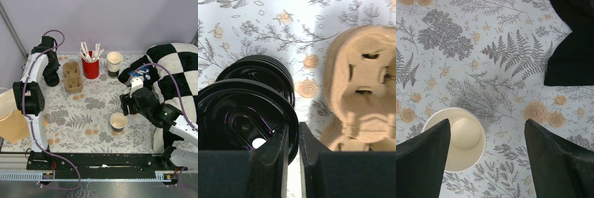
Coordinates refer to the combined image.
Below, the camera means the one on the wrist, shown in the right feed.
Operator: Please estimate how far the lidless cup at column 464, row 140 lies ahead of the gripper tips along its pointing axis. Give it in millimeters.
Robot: roughly 82mm
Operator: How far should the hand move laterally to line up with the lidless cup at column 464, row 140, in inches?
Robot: left by 1.8in
